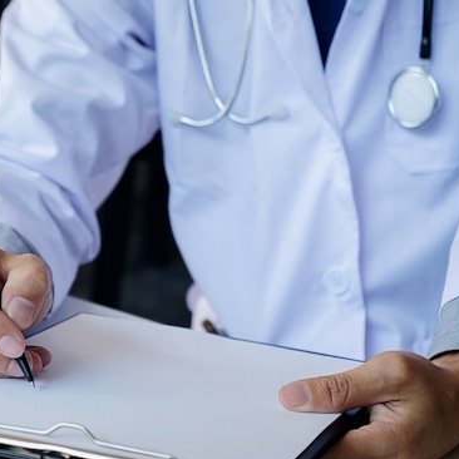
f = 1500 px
**Which lies at a shorter distance from the camera: the stethoscope chest piece @ <413, 97> or the metal clipboard clip @ <60, 452>?
(A) the stethoscope chest piece (B) the metal clipboard clip**
(B)

**Any idea how wide the stethoscope chest piece @ <413, 97> is?
(A) 6.8 cm (B) 2.8 cm (C) 4.4 cm**
(C)

